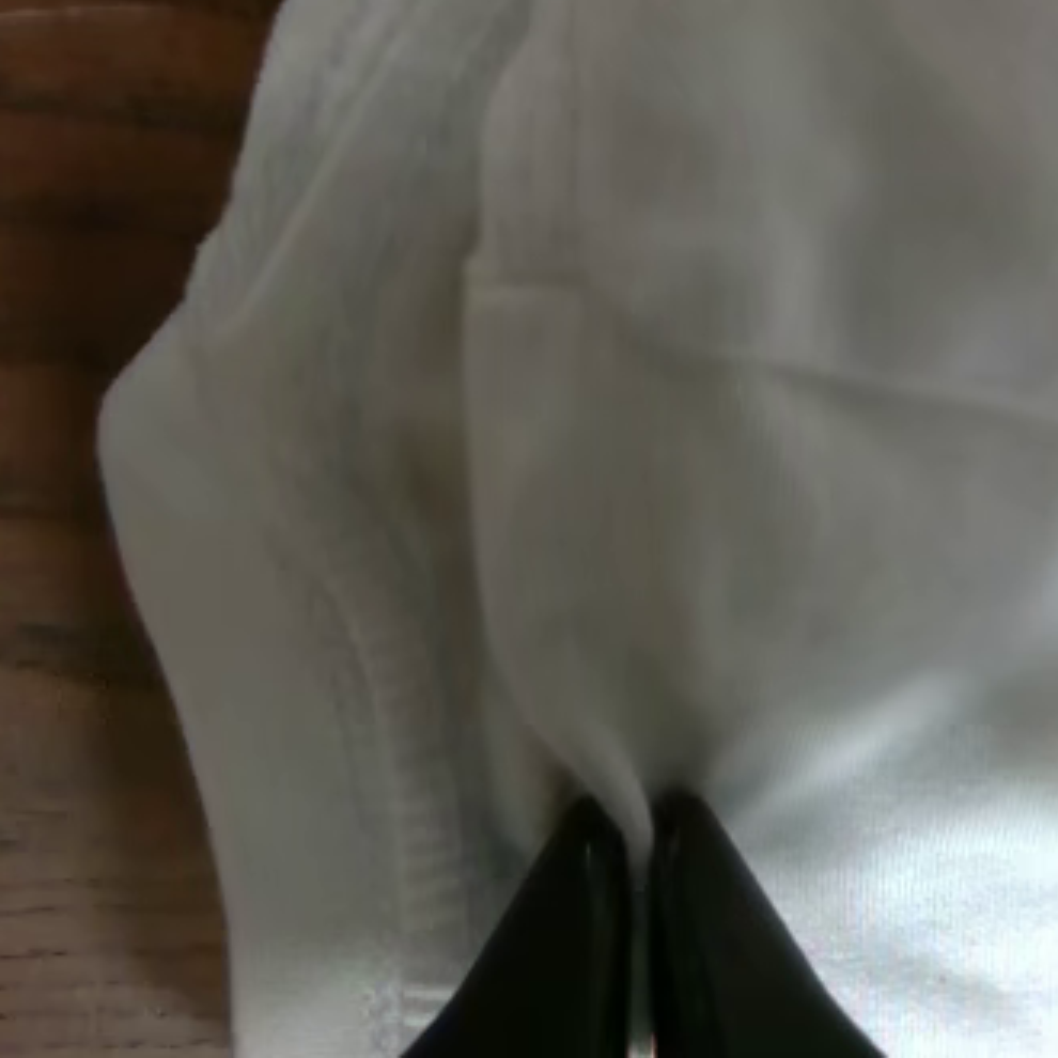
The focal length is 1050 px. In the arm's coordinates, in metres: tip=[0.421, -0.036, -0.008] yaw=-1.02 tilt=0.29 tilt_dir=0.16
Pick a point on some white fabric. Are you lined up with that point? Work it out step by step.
White fabric: pixel (892, 373)
Spot straight below the gripper: (627, 841)
Offset right in the image ≈ 0.022 m
Offset up in the image ≈ 0.043 m
Image right, in the arm's axes = (cos(yaw), sin(yaw)) = (cos(-1.02), sin(-1.02)) = (0.523, -0.852)
Image up, in the arm's axes = (-sin(yaw), cos(yaw)) = (0.852, 0.523)
Move = offset right × image right + offset up × image up = 0.022 × (0.523, -0.852) + 0.043 × (0.852, 0.523) = (0.048, 0.004) m
Target = tip + move = (0.421, -0.036) + (0.048, 0.004) = (0.469, -0.032) m
Distance to move = √(0.048² + 0.004²) = 0.048 m
Lined up (within 0.02 m)? 0.048 ≥ 0.02, so no
